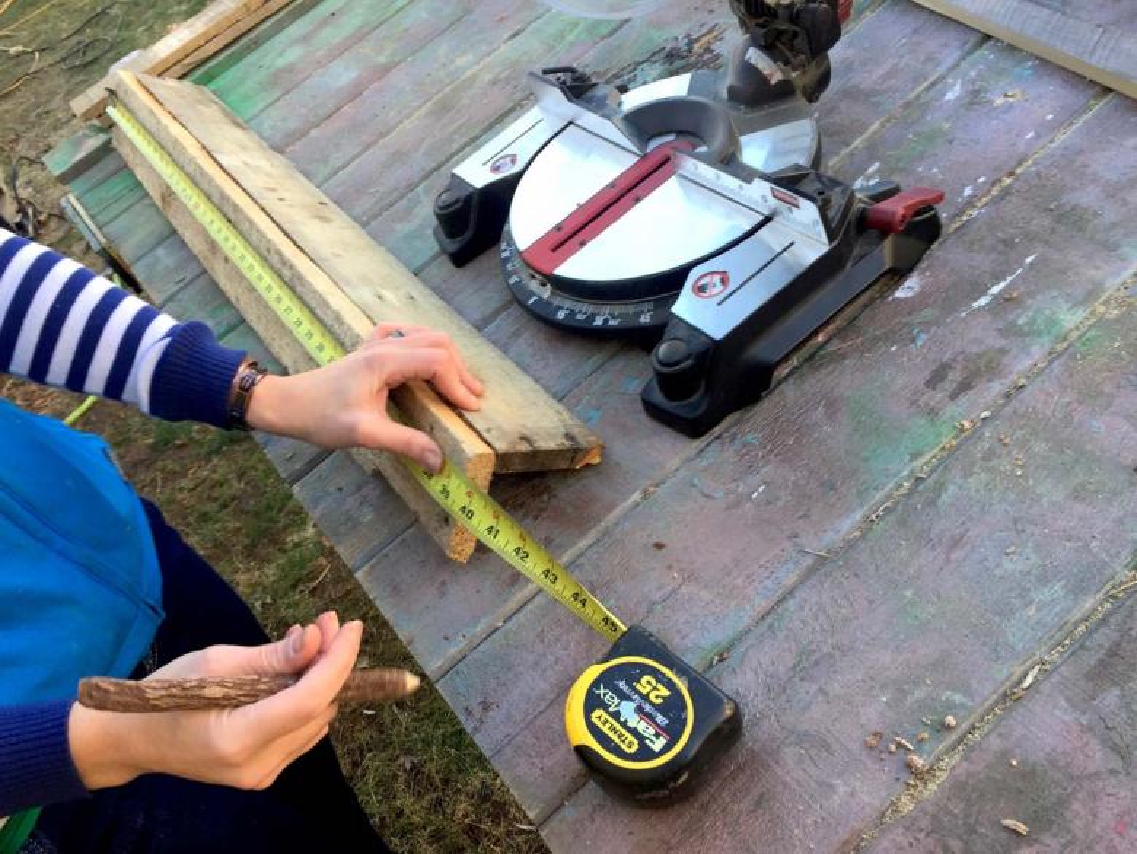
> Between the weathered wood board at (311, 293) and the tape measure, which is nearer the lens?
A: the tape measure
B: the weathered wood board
A: the tape measure
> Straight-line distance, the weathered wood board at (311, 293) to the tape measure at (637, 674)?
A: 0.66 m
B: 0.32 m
A: 0.66 m
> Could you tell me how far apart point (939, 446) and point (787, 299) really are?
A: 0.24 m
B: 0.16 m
A: 0.24 m
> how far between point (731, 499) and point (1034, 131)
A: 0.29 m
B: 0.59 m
B: 0.59 m
